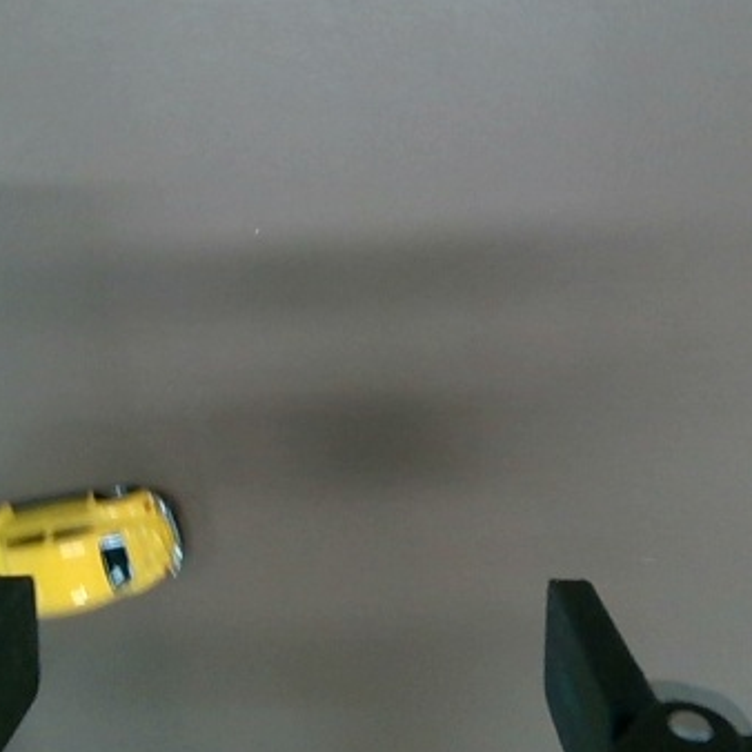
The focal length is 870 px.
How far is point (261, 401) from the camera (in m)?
0.39
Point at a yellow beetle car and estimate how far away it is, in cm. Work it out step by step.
Location: (92, 550)
Opposite edges: (57, 497), (75, 614)
Span in pixels = √((75 - 57)² + (614 - 497)²) = 118 px
Real span ≈ 5.2 cm
Distance from the camera = focal length × real span / span in pixels = 870 × 5.2 / 118 = 38.3 cm
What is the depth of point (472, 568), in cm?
41.1
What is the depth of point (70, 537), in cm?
38.5
